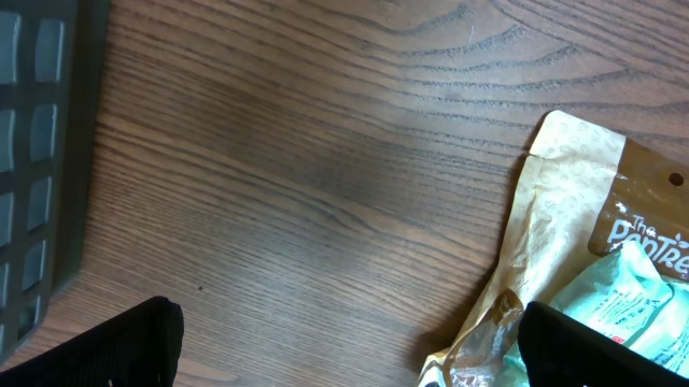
Looking at this photo, what's the depth of the spot at pixel [192, 315]? Measure in cm. Answer: about 24.7 cm
Compute the depth of the spot at pixel [339, 95] in camera coordinates. Measure in cm. Answer: about 19.6 cm
Has the spot at pixel [245, 277] got more than 35 cm of space between it and the camera? Return a boolean. Answer: false
Depth of the spot at pixel [665, 254] from the viewer? Measure in cm. Answer: about 18.3 cm
i need the depth for the spot at pixel [295, 208]
Measure in cm. Answer: about 21.8 cm
Check whether the distance from the camera to the spot at pixel [181, 124] is below 10 cm. Return a boolean. Answer: false
Please report the distance between the lens and the spot at pixel [473, 292]. Measure in cm. Answer: about 22.9 cm
